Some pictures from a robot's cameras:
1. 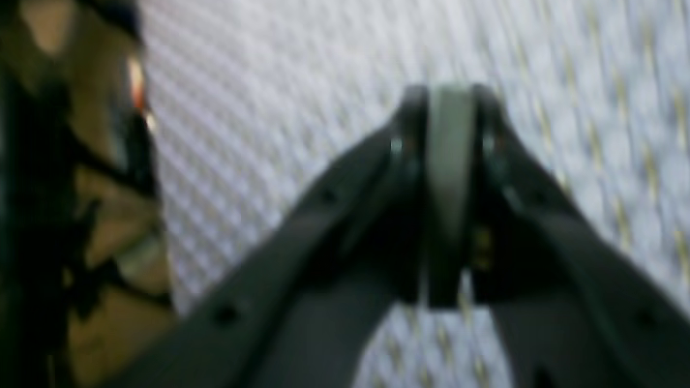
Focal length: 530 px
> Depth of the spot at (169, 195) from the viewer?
55.3 centimeters
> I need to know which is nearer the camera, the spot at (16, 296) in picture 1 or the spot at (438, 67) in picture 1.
The spot at (438, 67) in picture 1
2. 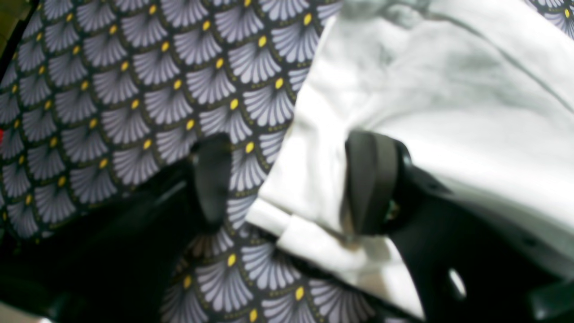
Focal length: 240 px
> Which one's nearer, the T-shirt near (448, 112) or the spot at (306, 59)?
The T-shirt near (448, 112)
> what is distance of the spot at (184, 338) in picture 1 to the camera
6.6 centimeters
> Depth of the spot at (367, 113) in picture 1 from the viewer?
35.2 centimeters
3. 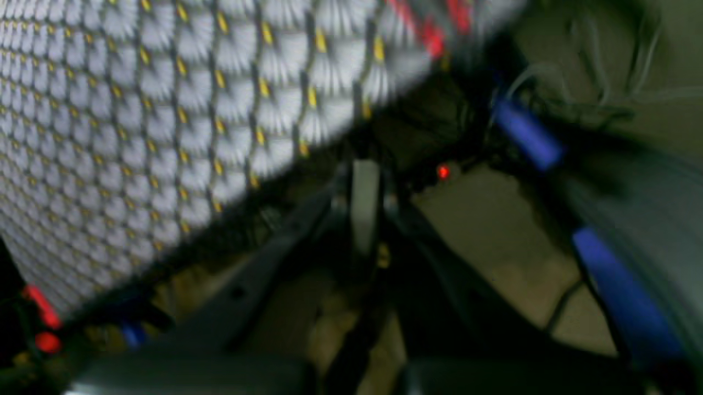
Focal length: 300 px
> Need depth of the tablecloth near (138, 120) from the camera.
18.1 centimeters
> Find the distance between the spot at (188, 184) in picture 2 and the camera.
7.7 centimeters
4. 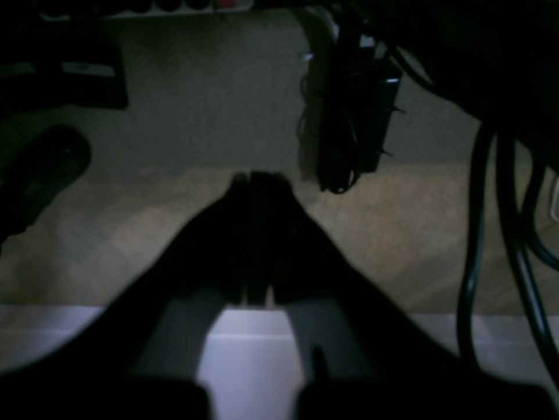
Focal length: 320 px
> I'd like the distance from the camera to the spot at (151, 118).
52.0 centimeters
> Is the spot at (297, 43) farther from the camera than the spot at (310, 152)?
No
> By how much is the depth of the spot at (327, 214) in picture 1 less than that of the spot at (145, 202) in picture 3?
12.1 centimeters
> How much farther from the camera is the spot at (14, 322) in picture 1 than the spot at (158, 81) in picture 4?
15.0 centimeters
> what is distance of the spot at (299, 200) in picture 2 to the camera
11.0 centimeters
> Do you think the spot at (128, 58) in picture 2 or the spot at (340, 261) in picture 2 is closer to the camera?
The spot at (340, 261) in picture 2
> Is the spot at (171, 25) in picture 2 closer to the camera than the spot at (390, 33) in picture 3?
No
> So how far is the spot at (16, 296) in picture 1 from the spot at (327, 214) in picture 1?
65.9 centimeters
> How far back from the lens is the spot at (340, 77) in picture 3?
13.1 centimeters
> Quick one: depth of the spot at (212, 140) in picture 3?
16.6 centimeters
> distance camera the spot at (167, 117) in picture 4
52.1 centimeters
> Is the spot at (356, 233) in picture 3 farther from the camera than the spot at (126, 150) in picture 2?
No
